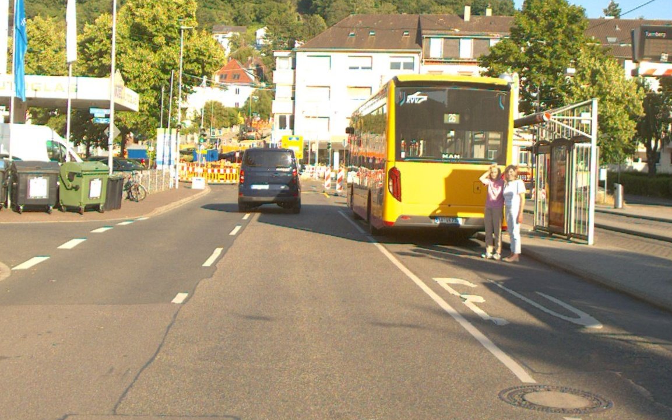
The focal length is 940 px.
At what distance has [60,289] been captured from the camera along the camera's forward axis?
12.0 metres

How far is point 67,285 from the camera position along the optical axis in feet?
40.5

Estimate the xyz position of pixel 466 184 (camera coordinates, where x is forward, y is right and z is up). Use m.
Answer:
(18.49, 2.56, 0.48)

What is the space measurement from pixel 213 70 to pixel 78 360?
5485 centimetres

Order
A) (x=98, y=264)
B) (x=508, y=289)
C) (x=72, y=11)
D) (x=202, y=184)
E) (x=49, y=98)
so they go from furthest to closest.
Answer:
1. (x=202, y=184)
2. (x=49, y=98)
3. (x=72, y=11)
4. (x=98, y=264)
5. (x=508, y=289)

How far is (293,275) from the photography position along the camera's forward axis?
13.6 metres

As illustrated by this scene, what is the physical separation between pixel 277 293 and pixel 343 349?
351 cm

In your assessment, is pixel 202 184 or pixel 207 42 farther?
pixel 207 42

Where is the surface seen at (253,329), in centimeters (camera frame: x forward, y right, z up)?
(907, -79, -109)

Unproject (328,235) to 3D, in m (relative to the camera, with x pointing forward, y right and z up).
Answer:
(20.70, -0.17, -0.54)

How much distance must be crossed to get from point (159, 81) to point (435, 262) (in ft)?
155

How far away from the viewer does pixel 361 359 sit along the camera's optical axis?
7.73 meters

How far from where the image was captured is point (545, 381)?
7.04m

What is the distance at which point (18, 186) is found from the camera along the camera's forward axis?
26.7m

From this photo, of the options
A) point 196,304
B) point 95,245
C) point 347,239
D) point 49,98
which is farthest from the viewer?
point 49,98

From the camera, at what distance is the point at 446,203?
1849 centimetres

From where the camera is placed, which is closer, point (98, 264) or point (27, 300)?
point (27, 300)

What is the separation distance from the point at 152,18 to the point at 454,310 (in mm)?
52573

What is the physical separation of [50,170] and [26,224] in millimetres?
3403

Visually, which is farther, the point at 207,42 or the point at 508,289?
the point at 207,42

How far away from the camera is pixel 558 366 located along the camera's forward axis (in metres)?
7.76

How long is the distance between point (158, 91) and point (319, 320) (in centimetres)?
5332

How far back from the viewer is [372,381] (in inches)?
273
